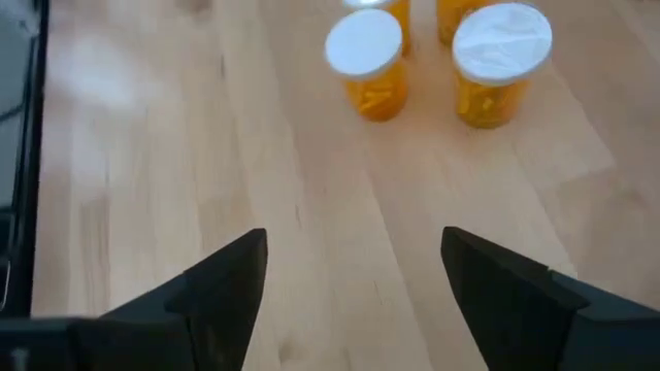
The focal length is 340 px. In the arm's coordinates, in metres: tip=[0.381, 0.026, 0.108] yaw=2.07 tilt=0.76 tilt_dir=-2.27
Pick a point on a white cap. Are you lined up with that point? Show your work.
White cap: pixel (502, 37)
Going straight down, the gripper lands at: (404, 271)
Error right in the picture ≈ 0.065 m
Error up in the picture ≈ 0.109 m
Picture right, in the arm's axes = (cos(yaw), sin(yaw)) = (cos(2.07), sin(2.07)) = (-0.479, 0.878)
Picture up, in the arm's axes = (-sin(yaw), cos(yaw)) = (-0.878, -0.479)
Move = error right * picture right + error up * picture up = 0.065 * (-0.479, 0.878) + 0.109 * (-0.878, -0.479) = (-0.127, 0.005) m
Target = tip + move = (0.381, 0.026) + (-0.127, 0.005) = (0.254, 0.031) m
Distance to move = sqrt((-0.127)^2 + 0.005^2) = 0.127 m
Lined up (within 0.02 m)? 0.127 >= 0.02, so no
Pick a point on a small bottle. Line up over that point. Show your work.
Small bottle: pixel (365, 39)
Going straight down, the gripper lands at: (404, 271)
Error right in the picture ≈ -0.004 m
Error up in the picture ≈ 0.124 m
Picture right, in the arm's axes = (cos(yaw), sin(yaw)) = (cos(2.07), sin(2.07)) = (-0.479, 0.878)
Picture up, in the arm's axes = (-sin(yaw), cos(yaw)) = (-0.878, -0.479)
Move = error right * picture right + error up * picture up = -0.004 * (-0.479, 0.878) + 0.124 * (-0.878, -0.479) = (-0.107, -0.063) m
Target = tip + move = (0.381, 0.026) + (-0.107, -0.063) = (0.274, -0.037) m
Distance to move = sqrt((-0.107)^2 + (-0.063)^2) = 0.124 m
Lined up already (within 0.02 m)? 0.124 >= 0.02, so no
